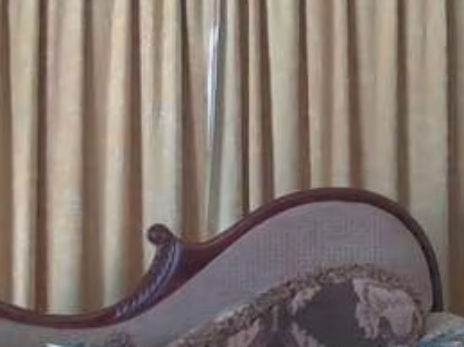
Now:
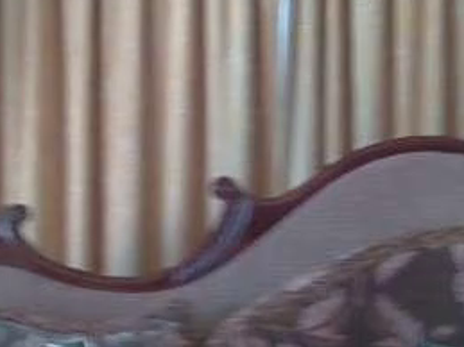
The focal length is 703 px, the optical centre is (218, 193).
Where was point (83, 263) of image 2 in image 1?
[28, 304]
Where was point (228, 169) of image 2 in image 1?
[161, 217]
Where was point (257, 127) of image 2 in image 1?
[187, 180]
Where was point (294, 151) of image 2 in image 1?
[220, 201]
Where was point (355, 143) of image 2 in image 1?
[273, 194]
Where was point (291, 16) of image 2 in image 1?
[216, 82]
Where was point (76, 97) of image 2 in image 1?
[21, 153]
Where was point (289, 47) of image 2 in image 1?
[215, 109]
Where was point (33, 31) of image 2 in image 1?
out of view
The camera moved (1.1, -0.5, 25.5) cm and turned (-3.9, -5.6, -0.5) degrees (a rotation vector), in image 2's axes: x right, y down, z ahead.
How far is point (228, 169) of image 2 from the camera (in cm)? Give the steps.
Same point in image 1: (161, 217)
Lens distortion: small
Without the rotation = (161, 217) rotated by (3.9, 5.6, 0.5) degrees = (230, 169)
Disparity in x = 230 − 228 = 2 px, too small to triangulate
Depth ≈ 226.7 cm
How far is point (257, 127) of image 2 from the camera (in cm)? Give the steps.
Same point in image 1: (187, 180)
Lens distortion: small
Without the rotation = (187, 180) rotated by (3.9, 5.6, 0.5) degrees = (256, 132)
Disparity in y = 132 − 127 = 5 px, too small to triangulate
Depth ≈ 228.0 cm
